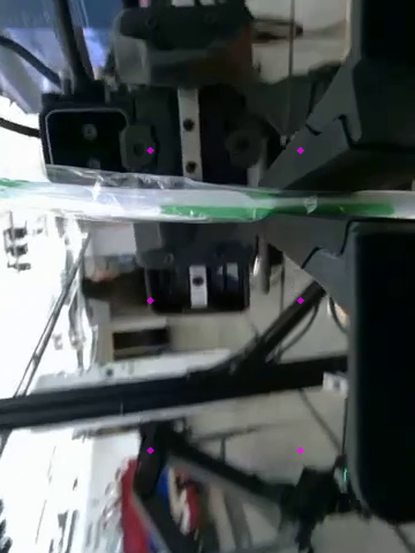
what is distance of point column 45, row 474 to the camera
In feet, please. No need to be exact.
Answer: Point column 45, row 474 is at a depth of 14 feet.
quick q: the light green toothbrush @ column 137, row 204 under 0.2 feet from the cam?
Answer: No.
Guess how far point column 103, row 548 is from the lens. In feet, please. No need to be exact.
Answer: The photo places point column 103, row 548 at a depth of 13 feet.
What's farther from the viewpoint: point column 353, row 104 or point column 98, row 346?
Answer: Of the two, point column 353, row 104 and point column 98, row 346, the farther is point column 98, row 346.
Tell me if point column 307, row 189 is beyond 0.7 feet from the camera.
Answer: No.
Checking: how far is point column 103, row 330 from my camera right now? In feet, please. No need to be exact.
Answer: Point column 103, row 330 has a depth from the camera of 16 feet.
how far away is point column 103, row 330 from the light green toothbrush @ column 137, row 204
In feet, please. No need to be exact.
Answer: The Euclidean distance from the light green toothbrush @ column 137, row 204 to point column 103, row 330 measures 16 feet.
